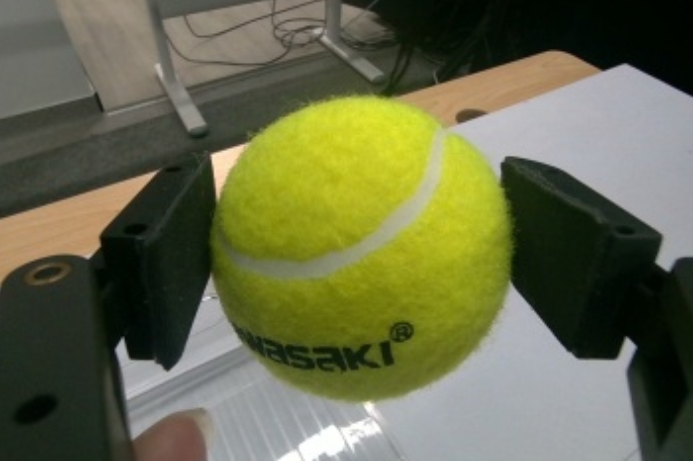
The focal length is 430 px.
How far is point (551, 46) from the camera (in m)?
1.46
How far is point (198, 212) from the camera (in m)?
0.09
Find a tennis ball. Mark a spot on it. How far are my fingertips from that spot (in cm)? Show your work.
Where the fingertips would meet: at (347, 205), depth ≈ 10.8 cm
Tennis ball: at (361, 238), depth ≈ 6.5 cm
Ahead = object depth - fingertip depth = 6.5 - 10.8 = -4.3 cm
Right of the fingertips ≈ 0.0 cm
Down from the fingertips ≈ 0.7 cm
Straight-line distance = √(ahead² + right² + down²) = √((-4.3)² + 0.0² + 0.7²) = 4.4 cm
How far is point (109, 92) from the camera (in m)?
1.76
